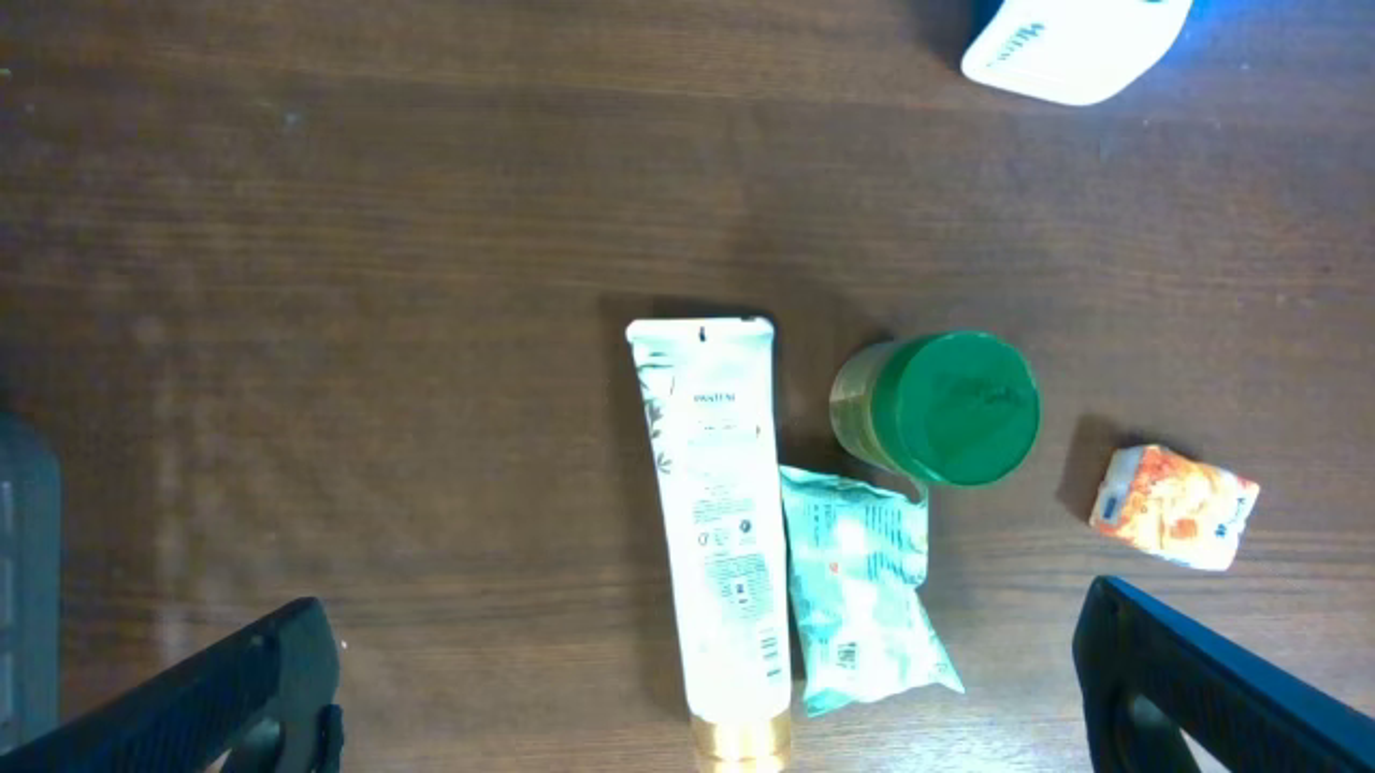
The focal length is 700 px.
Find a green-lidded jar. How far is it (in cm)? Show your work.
Position in the image: (933, 396)
Edge pixels: (934, 336), (934, 482)
Size in pixels = 482 − 336 = 146 px
Actual size ≈ 6.1 cm
Distance from the camera = focal length × actual size / size in pixels = 700 × 6.1 / 146 = 29.2 cm
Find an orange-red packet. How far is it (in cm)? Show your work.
Position in the image: (1171, 505)
Edge pixels: (1105, 481), (1240, 531)
Size in pixels = √((1240 − 1105)² + (531 − 481)²) = 144 px
Actual size ≈ 7.4 cm
Distance from the camera = focal length × actual size / size in pixels = 700 × 7.4 / 144 = 36.0 cm
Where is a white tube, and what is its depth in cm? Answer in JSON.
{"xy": [703, 357], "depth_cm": 34.0}
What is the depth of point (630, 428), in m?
0.357
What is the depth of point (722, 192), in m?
0.366
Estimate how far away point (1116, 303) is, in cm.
39.5
